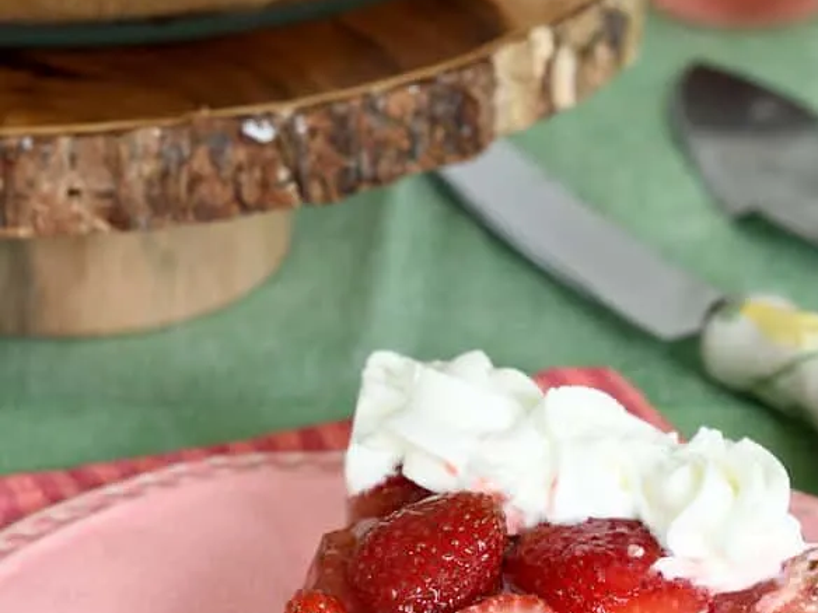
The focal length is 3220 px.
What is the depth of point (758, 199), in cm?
72.1
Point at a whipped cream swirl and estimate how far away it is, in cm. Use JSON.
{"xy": [576, 463], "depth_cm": 51.0}
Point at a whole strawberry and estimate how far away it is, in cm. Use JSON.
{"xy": [611, 594], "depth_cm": 50.0}
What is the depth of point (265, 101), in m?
0.58
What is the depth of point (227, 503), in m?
0.56
